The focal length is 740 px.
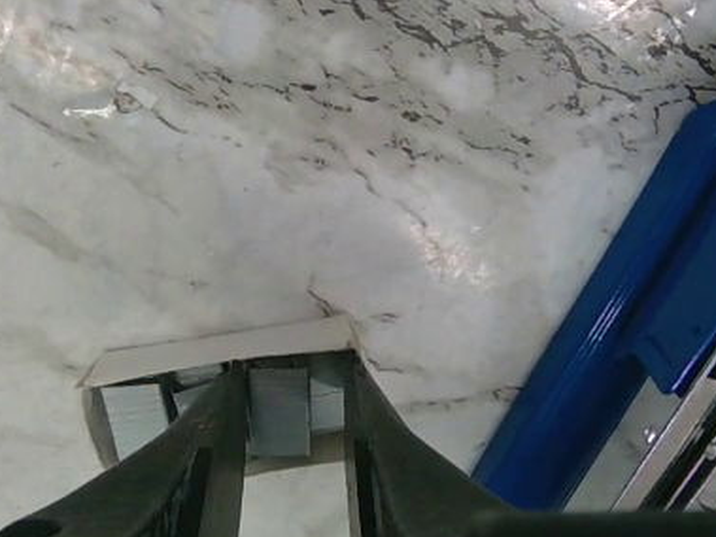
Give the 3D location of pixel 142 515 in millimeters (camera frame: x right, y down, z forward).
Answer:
(-23, 26, 78)

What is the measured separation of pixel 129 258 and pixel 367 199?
0.159ft

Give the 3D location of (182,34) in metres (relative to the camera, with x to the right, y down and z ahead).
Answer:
(-0.030, -0.040, 0.127)

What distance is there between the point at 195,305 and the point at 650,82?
0.318 feet

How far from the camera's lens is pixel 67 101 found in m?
0.131

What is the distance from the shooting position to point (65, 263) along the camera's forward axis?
14.5 cm

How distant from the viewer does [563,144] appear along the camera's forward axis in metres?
0.142

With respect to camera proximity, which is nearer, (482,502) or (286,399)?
(482,502)

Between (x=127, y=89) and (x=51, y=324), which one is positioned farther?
(x=51, y=324)

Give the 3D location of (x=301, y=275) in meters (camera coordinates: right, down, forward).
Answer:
(-0.012, 0.001, 0.150)

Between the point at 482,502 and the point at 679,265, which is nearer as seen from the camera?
the point at 482,502

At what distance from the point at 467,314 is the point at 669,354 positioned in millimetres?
40

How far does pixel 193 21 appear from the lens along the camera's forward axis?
126 mm

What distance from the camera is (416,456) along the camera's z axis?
0.098 m

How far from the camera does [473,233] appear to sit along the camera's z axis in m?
0.149

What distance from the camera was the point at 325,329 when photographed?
154 millimetres

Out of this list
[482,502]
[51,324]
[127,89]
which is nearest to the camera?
[482,502]

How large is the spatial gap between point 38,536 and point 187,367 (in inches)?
3.06

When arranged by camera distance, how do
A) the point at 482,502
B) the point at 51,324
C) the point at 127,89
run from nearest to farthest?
the point at 482,502
the point at 127,89
the point at 51,324

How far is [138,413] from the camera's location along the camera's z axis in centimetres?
14.7

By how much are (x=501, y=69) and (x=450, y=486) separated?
7.8 cm

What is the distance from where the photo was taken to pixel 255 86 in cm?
13.2

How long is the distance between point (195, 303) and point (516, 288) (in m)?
0.066
